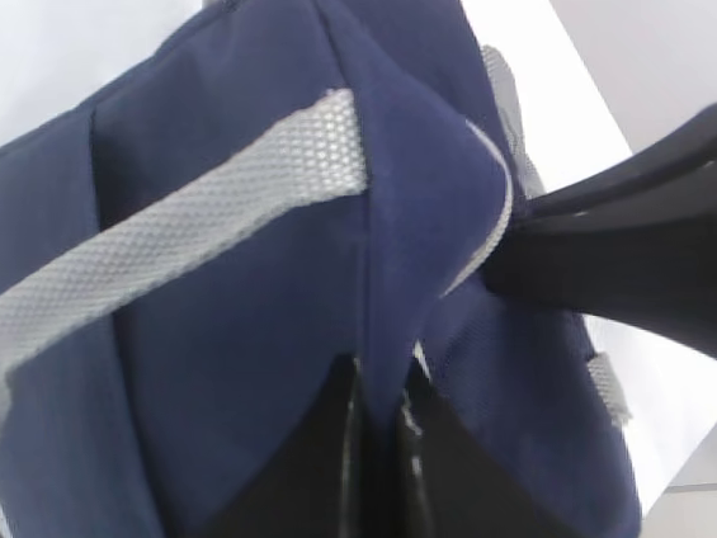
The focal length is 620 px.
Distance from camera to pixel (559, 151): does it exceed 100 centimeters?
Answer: no
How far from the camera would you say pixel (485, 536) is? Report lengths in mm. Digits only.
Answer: 66
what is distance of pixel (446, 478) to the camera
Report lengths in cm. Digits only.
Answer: 7.8
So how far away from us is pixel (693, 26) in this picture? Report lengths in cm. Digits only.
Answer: 77.4
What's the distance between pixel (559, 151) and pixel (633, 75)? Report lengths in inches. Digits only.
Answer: 10.8
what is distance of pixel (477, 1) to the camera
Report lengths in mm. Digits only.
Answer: 688
